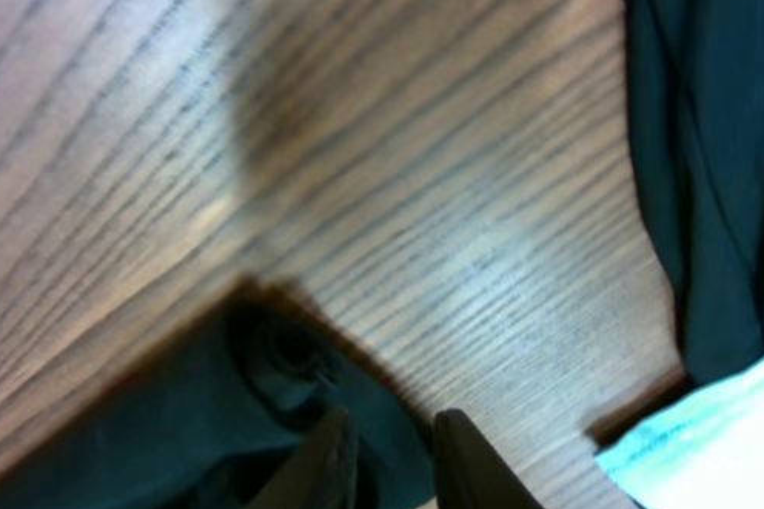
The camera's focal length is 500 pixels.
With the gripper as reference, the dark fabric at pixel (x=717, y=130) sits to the right.
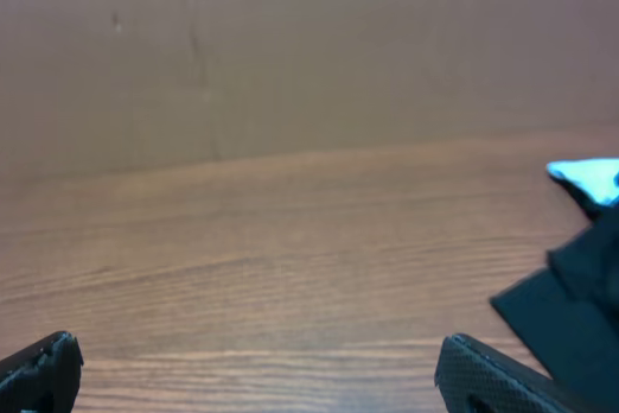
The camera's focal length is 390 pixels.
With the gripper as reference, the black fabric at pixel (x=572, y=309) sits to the right.
